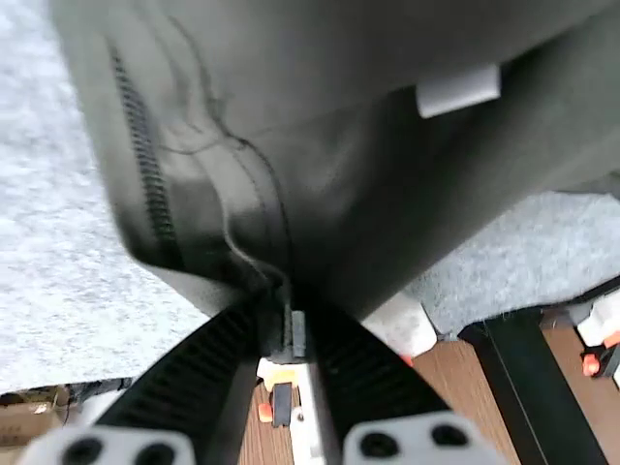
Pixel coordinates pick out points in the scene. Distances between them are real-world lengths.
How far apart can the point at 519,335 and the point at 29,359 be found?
0.295 m

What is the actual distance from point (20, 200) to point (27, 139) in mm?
25

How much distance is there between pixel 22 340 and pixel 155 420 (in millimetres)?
159

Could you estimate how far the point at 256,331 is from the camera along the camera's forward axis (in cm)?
11.6

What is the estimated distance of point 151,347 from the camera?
9.15 inches

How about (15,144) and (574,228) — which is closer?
(15,144)

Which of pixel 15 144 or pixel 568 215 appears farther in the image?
pixel 568 215

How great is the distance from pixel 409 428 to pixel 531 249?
0.184 m

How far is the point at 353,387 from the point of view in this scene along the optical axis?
0.293 ft

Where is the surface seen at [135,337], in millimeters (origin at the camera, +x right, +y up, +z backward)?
(-82, -55, -221)

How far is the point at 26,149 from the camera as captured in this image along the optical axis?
12.5cm

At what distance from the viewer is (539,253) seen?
0.760 ft

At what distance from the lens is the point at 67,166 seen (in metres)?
0.132

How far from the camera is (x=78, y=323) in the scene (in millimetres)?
200

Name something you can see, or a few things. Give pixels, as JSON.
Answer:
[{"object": "small white tag", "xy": [457, 89]}]

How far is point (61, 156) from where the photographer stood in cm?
12.9

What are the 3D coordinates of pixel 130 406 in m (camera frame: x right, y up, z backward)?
(-0.032, -0.034, -0.084)

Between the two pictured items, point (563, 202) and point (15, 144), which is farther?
point (563, 202)
